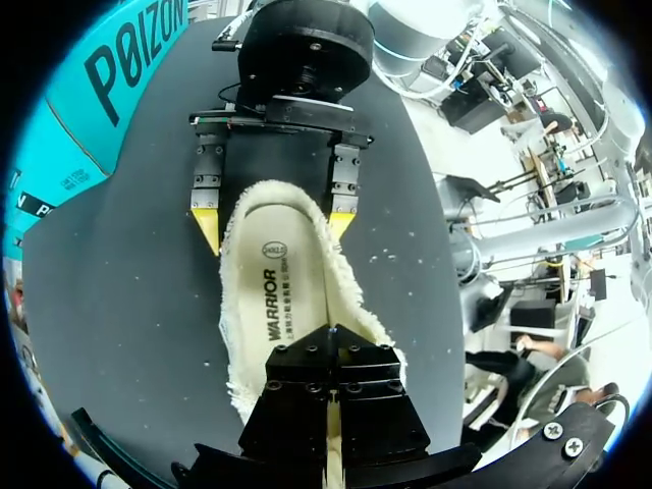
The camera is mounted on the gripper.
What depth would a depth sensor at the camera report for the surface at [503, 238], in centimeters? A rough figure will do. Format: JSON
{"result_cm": 71}
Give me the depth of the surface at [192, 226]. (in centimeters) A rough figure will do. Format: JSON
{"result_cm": 15}
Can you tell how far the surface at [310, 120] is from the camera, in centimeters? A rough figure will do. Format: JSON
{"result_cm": 12}
